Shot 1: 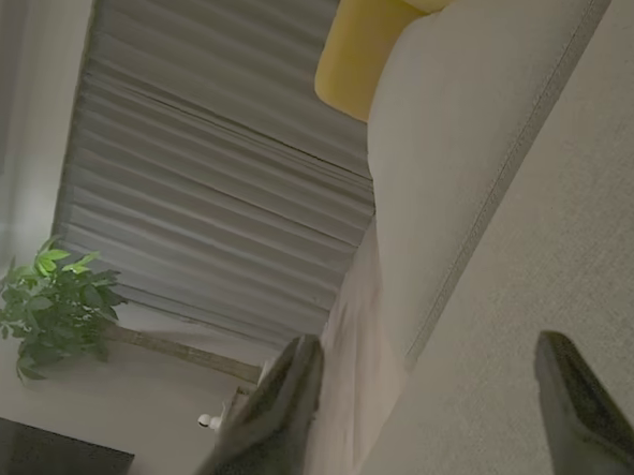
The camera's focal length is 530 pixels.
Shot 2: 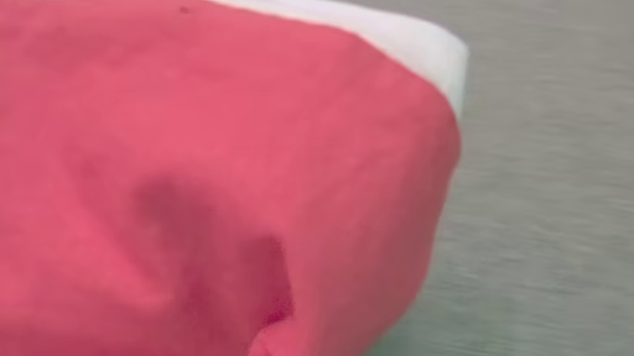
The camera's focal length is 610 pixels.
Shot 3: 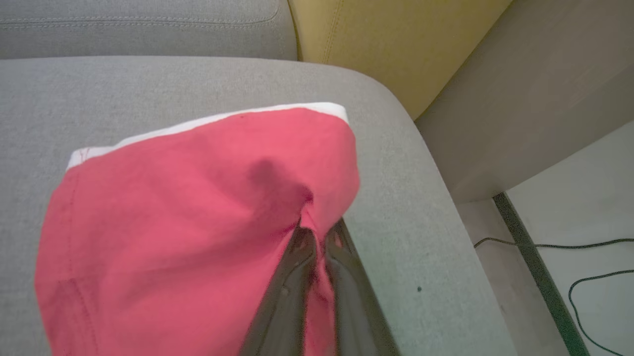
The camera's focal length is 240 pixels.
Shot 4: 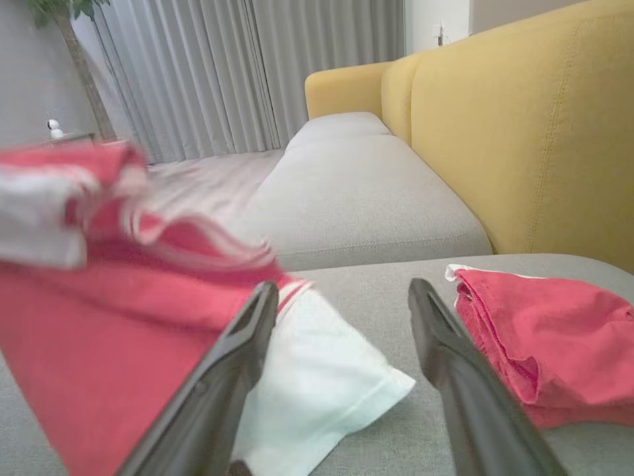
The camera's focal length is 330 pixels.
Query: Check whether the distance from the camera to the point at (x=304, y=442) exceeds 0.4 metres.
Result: Nope.
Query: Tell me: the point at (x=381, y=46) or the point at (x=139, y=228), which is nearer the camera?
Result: The point at (x=139, y=228).
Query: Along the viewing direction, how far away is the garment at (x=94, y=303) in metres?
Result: 0.22 metres.
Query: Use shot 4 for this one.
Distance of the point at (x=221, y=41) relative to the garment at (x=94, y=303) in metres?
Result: 3.82 metres.
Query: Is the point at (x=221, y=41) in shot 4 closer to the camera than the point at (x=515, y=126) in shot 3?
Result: Nope.
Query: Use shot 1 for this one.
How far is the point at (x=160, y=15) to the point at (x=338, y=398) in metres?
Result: 2.63 metres.
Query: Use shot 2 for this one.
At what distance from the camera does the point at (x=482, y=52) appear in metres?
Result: 0.20 metres.
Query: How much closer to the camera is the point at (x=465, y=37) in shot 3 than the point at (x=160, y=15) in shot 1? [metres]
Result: 3.30 metres.
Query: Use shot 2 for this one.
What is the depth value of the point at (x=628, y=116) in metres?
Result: 0.19 metres.
